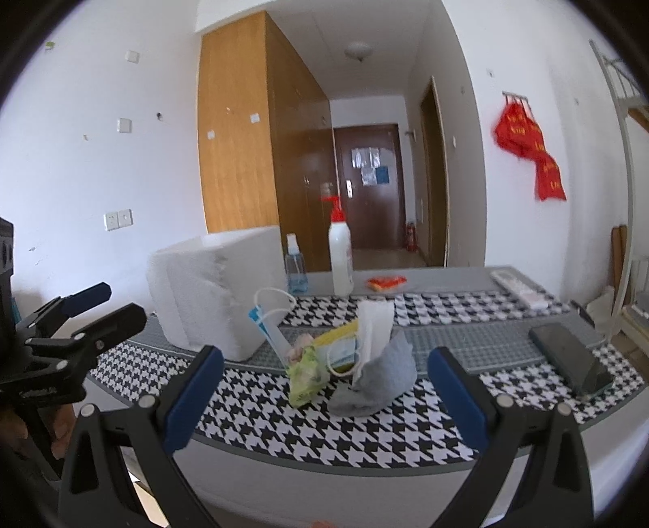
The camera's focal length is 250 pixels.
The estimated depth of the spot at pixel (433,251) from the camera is 9.1 feet.
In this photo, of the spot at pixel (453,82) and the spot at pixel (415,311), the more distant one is the spot at pixel (453,82).
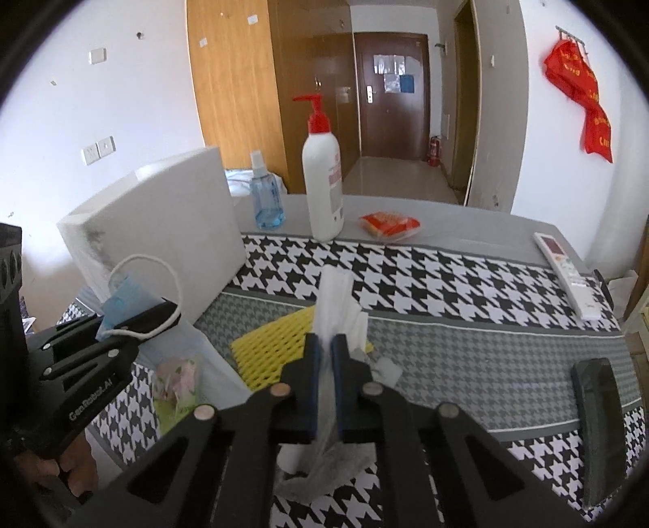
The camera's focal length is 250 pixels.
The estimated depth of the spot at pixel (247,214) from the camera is 1.5 feet.
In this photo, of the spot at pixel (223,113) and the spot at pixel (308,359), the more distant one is the spot at pixel (223,113).
